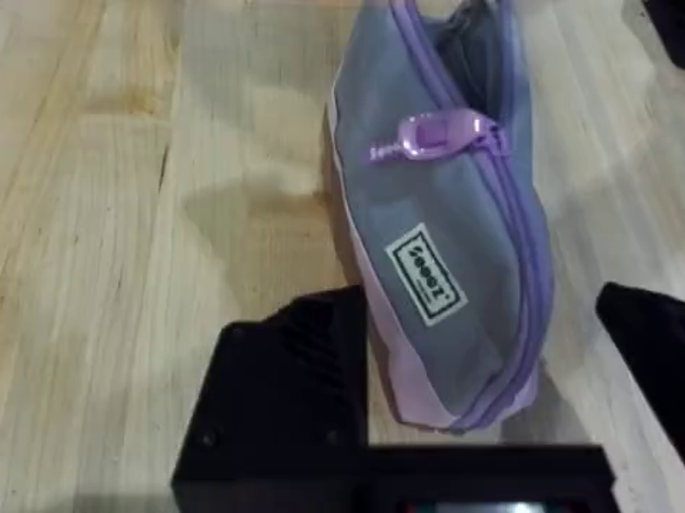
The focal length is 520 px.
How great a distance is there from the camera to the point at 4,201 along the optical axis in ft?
0.839

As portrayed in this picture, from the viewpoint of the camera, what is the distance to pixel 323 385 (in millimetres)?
140

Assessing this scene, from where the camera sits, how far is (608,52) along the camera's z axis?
1.334 ft

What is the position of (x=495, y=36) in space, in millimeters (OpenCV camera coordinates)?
(73, -105, 245)

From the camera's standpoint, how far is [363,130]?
9.40 inches

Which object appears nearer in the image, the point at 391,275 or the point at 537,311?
the point at 537,311

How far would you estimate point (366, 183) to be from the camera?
0.780 ft

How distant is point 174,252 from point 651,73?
0.386 metres

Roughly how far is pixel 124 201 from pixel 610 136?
1.041 ft

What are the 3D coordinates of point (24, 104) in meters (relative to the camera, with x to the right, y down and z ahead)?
(-0.168, -0.080, 0.284)

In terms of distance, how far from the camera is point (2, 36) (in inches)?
11.93

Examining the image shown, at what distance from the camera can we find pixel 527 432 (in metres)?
0.246

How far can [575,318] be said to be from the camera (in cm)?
28.2

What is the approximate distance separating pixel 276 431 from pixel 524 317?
0.104 meters

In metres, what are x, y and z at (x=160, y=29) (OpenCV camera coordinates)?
(-0.112, -0.141, 0.328)

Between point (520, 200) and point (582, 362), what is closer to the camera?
point (520, 200)

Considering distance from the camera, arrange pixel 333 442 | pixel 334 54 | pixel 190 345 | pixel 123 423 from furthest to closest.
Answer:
pixel 334 54 > pixel 190 345 > pixel 123 423 > pixel 333 442

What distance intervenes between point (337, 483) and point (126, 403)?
15.2cm

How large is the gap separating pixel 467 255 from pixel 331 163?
12.7 centimetres

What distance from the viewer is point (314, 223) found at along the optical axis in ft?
0.922

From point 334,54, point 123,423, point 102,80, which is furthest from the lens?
point 334,54

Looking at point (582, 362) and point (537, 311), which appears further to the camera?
point (582, 362)

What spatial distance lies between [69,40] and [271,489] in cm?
30.5
